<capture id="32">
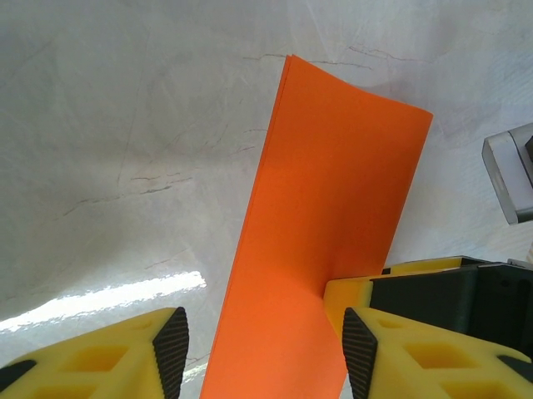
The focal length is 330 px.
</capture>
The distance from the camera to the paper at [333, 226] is 17.1 centimeters.
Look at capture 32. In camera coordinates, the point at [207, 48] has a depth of 10.4 centimeters.
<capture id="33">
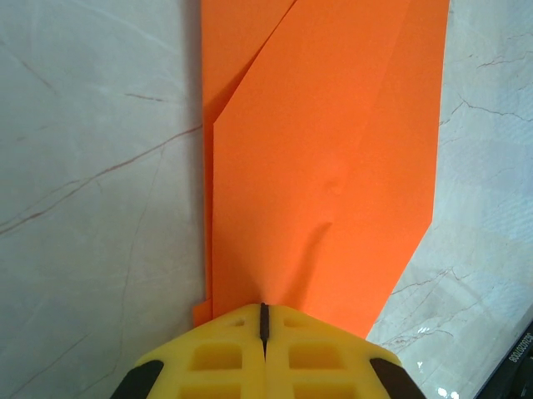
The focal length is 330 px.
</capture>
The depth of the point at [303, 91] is 8.3 centimeters.
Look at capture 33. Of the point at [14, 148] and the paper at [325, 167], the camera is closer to the point at [14, 148].
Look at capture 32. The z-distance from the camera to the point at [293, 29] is 12.2 centimeters.
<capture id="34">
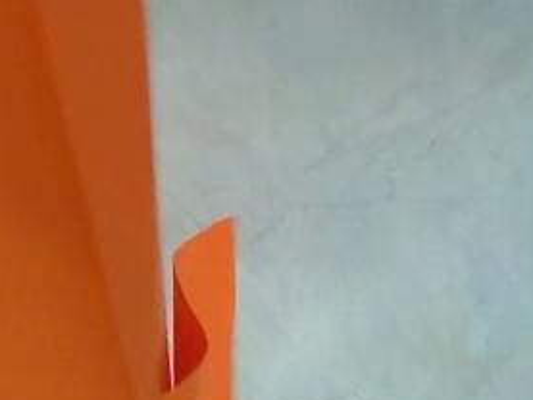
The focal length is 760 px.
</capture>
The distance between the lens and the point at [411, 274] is 36.1 centimeters.
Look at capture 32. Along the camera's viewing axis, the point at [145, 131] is 10.0 centimeters out.
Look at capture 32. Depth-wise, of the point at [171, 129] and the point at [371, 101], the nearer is the point at [171, 129].
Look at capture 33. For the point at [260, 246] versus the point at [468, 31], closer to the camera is the point at [260, 246].
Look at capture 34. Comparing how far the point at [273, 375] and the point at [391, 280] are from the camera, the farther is the point at [391, 280].
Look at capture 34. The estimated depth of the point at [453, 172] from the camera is 38.5 centimeters.
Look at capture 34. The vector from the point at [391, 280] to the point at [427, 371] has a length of 5.0 centimeters.
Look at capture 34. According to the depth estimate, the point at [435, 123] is 37.7 centimeters from the camera.
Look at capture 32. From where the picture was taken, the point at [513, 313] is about 11.6 centimeters away.
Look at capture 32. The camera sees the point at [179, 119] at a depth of 10.5 centimeters.
